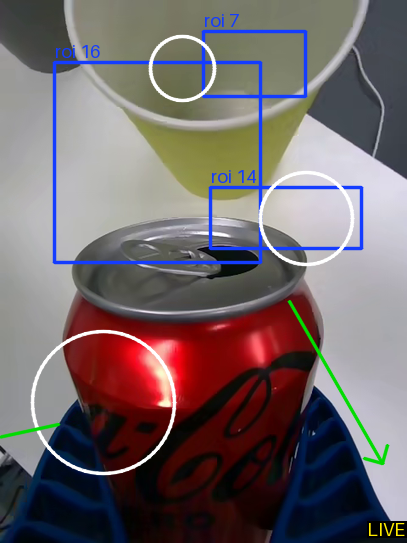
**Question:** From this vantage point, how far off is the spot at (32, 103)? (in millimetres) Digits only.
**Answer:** 501

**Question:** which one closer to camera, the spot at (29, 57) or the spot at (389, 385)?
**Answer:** spot at (389, 385)

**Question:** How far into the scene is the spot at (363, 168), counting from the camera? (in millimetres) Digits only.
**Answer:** 421

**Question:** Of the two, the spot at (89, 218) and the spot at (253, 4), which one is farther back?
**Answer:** spot at (89, 218)

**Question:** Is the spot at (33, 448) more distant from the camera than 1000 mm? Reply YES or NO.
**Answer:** NO.

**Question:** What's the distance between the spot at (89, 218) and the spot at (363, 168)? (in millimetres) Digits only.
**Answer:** 370

